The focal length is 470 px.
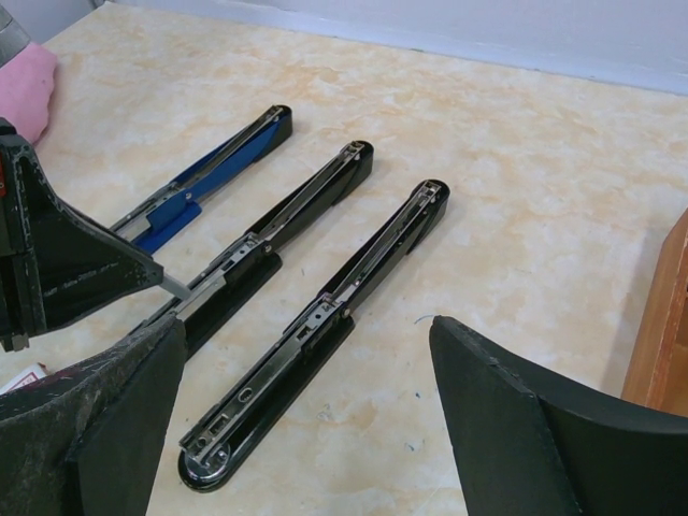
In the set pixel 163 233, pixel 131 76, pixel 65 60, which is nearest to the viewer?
pixel 163 233

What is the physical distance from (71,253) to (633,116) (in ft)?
1.627

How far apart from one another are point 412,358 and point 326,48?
0.430 m

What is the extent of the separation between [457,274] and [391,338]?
75 mm

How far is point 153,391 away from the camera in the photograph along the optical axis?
0.116 metres

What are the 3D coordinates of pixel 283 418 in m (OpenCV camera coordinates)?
(-0.040, 0.106, 0.305)

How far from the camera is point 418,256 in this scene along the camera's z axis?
377 mm

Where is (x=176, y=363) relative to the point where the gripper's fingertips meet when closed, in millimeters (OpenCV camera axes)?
(-40, 11, -10)

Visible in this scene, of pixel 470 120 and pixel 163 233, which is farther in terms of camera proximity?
pixel 470 120

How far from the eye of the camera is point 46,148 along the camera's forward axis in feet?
1.675

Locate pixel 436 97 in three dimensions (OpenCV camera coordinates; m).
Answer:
(0.099, -0.172, 0.504)

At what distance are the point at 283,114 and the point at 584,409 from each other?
43.5cm

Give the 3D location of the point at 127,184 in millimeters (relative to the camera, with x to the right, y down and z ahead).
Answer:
(-220, -75, 461)

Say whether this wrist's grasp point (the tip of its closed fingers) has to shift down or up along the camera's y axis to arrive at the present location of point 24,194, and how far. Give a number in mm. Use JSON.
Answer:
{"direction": "up", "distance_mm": 50}

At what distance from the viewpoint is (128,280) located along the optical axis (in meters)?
0.273

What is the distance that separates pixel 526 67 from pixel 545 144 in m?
0.137

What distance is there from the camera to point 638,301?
0.338 metres

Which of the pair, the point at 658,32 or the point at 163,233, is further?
the point at 658,32

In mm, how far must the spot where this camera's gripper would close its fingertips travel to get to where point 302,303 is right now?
212

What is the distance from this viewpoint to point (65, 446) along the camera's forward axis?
75 millimetres

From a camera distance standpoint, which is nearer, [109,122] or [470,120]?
[470,120]

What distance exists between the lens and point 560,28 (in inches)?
19.91

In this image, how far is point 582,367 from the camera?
12.27 inches

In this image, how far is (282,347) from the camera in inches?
12.16

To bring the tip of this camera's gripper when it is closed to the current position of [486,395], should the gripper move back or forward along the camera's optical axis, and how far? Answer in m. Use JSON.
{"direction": "back", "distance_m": 0.044}

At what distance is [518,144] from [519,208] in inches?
3.28

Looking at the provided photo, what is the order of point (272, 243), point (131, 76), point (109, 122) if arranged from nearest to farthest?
point (272, 243) → point (109, 122) → point (131, 76)
